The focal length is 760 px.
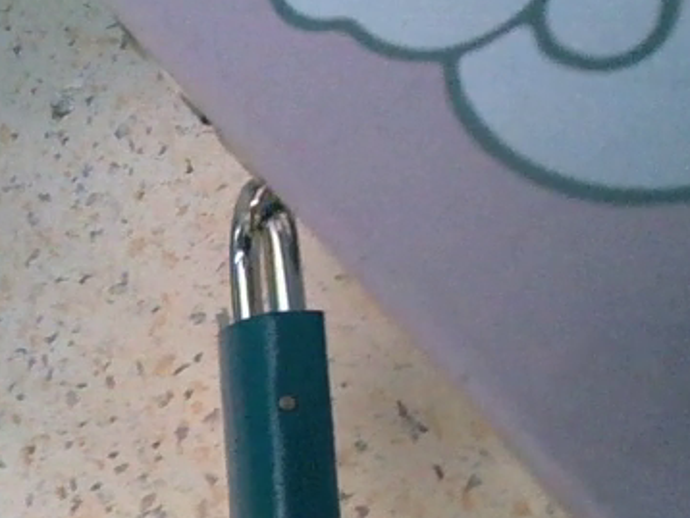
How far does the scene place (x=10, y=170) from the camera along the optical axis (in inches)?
6.88

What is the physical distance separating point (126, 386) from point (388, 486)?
0.187 feet

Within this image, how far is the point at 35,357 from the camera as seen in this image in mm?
154

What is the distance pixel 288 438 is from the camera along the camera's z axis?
0.08 metres

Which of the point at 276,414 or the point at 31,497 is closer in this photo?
the point at 276,414

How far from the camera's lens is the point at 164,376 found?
0.458 ft

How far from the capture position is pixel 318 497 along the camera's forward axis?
0.08 metres

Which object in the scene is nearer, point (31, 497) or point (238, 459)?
point (238, 459)

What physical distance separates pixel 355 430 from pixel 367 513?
13 millimetres

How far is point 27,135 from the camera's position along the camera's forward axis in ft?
0.57

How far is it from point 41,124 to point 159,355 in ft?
0.23

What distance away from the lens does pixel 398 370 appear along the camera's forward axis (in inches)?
4.78

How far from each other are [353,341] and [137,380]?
0.04 m

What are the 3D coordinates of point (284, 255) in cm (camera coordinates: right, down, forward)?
(-0.7, 0.0, 8.4)

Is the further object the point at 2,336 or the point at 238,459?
the point at 2,336

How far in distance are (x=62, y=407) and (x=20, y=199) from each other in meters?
0.05

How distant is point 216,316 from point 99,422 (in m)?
0.03

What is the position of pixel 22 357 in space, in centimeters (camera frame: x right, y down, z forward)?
(-6.9, 2.1, 15.6)

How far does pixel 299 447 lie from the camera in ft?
0.26

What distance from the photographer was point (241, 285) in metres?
0.09

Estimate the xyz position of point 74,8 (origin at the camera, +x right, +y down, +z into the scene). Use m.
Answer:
(-0.064, -0.059, 0.181)
